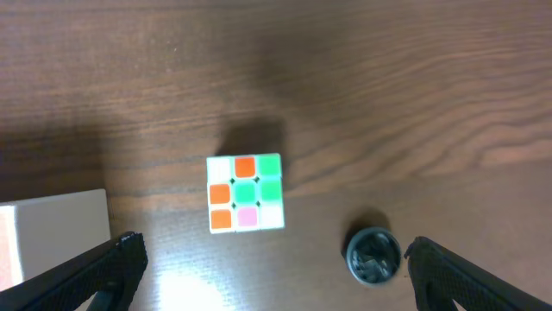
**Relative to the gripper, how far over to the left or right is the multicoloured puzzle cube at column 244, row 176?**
Measured left/right from the fingertips, the multicoloured puzzle cube at column 244, row 176 sits 23 millimetres left.

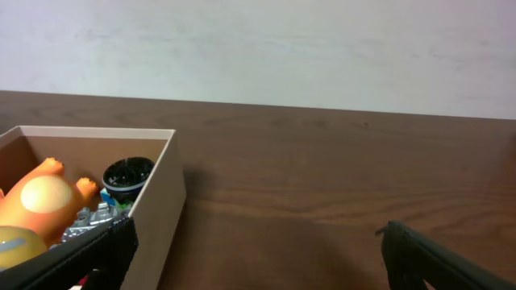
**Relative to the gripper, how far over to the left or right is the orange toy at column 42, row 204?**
Measured left/right from the fingertips, the orange toy at column 42, row 204 sits 199 millimetres left.

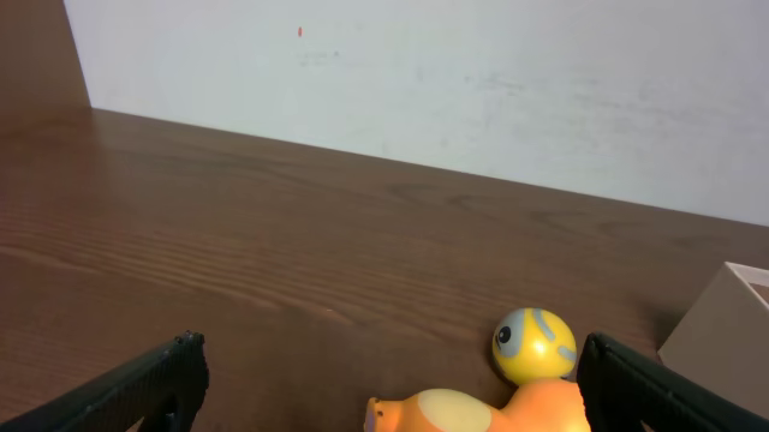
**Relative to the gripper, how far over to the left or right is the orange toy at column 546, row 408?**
Measured left/right from the fingertips, the orange toy at column 546, row 408 sits 88 millimetres right.

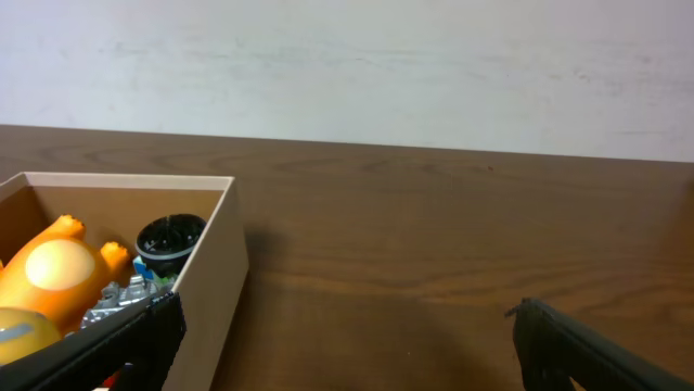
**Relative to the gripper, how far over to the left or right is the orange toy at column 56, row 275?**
Measured left/right from the fingertips, the orange toy at column 56, row 275 sits 200 millimetres left.

